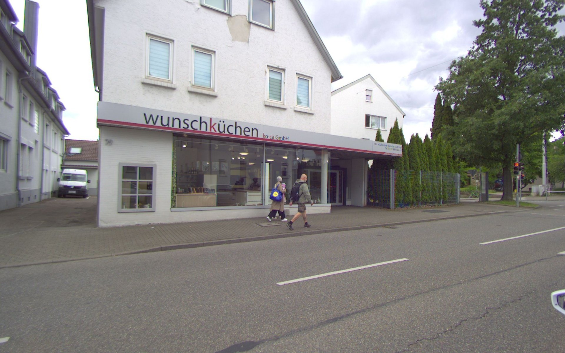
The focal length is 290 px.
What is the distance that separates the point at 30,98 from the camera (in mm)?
17167

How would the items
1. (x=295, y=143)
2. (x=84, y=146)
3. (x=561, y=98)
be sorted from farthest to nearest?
(x=84, y=146) → (x=561, y=98) → (x=295, y=143)

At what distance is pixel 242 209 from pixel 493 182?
181 ft

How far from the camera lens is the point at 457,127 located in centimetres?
2330

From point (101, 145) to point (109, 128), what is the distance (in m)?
0.55

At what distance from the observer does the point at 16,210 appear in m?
11.8

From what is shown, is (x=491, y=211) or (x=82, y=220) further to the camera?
(x=491, y=211)

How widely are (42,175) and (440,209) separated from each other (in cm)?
2700

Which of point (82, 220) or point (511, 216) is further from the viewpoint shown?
point (511, 216)

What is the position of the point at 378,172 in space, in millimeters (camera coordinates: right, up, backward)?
(5532, 369, -17020)

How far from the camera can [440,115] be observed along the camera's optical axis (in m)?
26.5

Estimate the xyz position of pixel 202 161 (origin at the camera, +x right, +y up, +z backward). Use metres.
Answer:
(-4.40, 0.88, -15.46)

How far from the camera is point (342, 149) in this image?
46.9 feet

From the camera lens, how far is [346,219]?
11324mm

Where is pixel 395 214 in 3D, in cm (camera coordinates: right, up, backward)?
(491, -155, -1284)

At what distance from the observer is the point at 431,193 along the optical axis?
18.1 m

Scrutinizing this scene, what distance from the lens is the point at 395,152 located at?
15.4 m

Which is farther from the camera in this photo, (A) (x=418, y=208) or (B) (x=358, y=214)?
(A) (x=418, y=208)

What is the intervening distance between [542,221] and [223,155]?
14689 millimetres

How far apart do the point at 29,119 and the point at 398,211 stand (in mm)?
21635

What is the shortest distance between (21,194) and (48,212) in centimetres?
674

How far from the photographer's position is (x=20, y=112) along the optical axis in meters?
15.9

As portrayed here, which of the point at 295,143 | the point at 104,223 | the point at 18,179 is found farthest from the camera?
the point at 18,179
